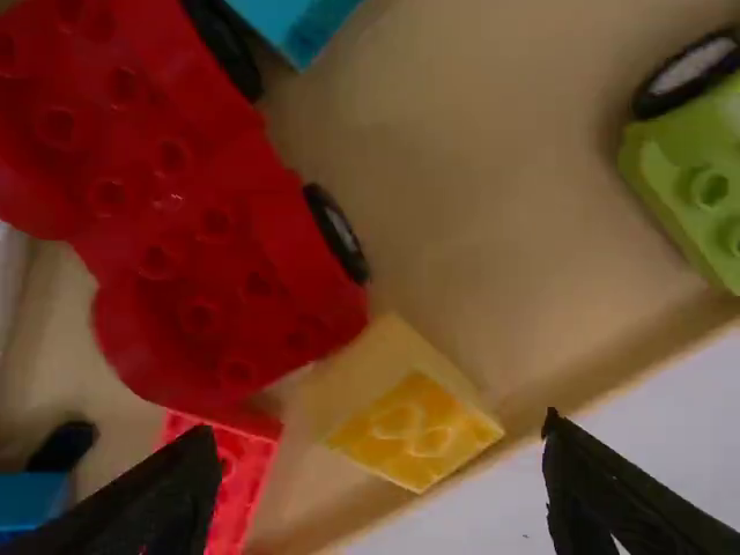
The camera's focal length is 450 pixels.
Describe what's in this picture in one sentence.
A close-up, slightly blurry view of a shallow tan box holding colorful toy building blocks, including a large red wheeled piece, a yellow block, a green wheeled piece, and some red and blue pieces, with two dark gripper fingers at the bottom edge.
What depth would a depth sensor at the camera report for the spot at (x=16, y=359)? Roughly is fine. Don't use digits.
Five inches
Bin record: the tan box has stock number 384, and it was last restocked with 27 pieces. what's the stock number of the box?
The box's stock number is 384.
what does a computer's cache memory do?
It keeps frequently used data close to the processor so it can be accessed faster.
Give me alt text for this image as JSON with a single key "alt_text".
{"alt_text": "Toy building blocks in a tan box seen from a gripper camera, with dark gripper fingers at the bottom"}
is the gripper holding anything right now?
No, the fingers are apart and don't appear to be gripping anything.
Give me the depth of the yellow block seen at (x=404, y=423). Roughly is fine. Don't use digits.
Four inches
